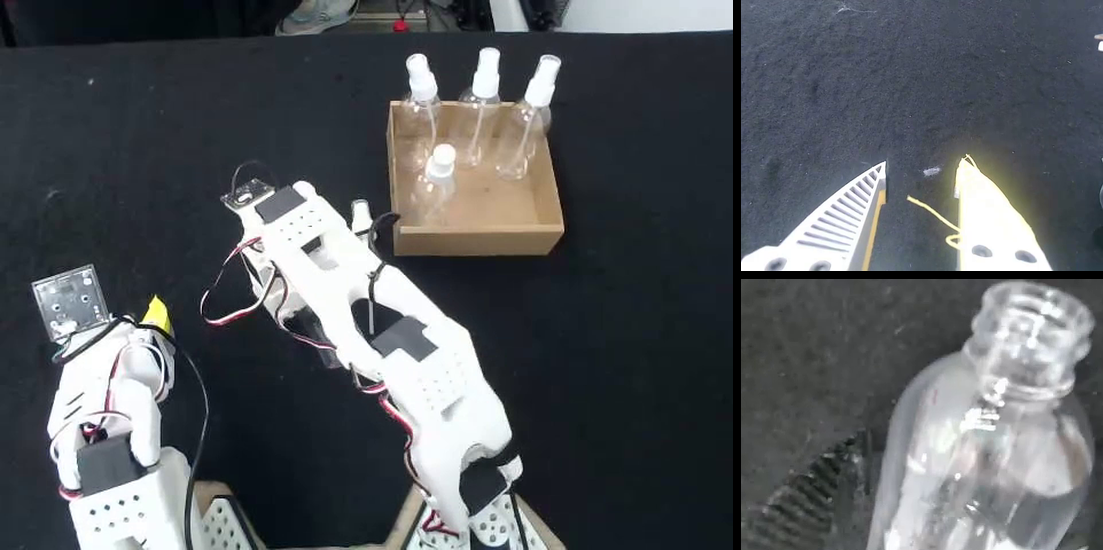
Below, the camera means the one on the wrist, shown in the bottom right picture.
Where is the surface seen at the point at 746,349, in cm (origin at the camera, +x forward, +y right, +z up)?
(10.1, -4.0, 1.5)

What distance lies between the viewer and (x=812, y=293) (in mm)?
92

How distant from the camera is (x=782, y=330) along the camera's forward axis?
98 mm

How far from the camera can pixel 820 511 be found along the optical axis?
0.10 m

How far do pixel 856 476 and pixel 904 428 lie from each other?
19 mm

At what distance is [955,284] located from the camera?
0.299ft

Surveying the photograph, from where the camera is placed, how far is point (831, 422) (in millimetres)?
115

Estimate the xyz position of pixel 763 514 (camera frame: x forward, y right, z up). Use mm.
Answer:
(98, -34, -21)

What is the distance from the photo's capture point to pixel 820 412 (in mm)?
113

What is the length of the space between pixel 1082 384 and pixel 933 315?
0.130 ft

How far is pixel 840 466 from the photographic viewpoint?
11.0cm

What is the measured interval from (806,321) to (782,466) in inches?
1.90

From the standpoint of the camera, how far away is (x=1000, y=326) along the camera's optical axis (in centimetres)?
9.2

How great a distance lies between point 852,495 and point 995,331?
0.179ft

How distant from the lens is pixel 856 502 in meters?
0.12

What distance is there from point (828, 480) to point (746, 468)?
0.03 metres

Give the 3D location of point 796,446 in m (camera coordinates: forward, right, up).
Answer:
(0.121, -0.034, -0.008)
